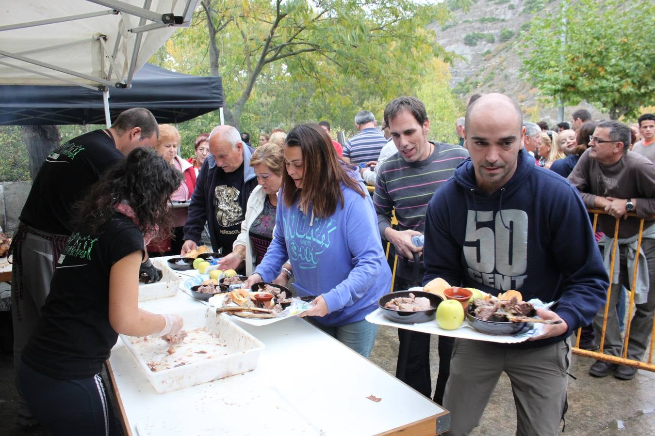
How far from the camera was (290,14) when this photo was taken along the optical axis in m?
11.3

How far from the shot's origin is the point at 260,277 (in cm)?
281

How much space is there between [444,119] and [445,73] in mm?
9175

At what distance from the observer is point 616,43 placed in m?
13.4

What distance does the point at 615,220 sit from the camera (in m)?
4.07

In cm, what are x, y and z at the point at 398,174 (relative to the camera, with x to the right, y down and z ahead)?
(49, -30, 330)

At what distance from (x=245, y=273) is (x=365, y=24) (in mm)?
9390

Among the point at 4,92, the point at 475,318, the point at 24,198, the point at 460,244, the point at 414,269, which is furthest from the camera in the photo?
the point at 24,198

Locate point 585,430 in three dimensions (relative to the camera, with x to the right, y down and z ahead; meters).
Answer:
(1.75, 1.45, 3.24)

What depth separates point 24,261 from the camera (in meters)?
3.18

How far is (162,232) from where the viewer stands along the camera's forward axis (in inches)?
78.4

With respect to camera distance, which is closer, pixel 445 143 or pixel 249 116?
pixel 445 143

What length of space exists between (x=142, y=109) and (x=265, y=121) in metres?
24.0

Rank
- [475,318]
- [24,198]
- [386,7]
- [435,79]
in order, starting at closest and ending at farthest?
[475,318], [24,198], [386,7], [435,79]

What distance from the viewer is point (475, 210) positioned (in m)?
1.97

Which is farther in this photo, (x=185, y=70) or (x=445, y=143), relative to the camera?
(x=185, y=70)

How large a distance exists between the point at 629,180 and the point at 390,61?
9.40m

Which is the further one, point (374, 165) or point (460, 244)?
point (374, 165)

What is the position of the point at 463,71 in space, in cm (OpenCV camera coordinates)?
(2096, -2261, 7369)

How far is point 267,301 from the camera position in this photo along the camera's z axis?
92.7 inches

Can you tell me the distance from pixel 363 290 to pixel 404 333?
2.24ft

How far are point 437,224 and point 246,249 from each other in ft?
5.83

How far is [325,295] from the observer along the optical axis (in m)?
2.23
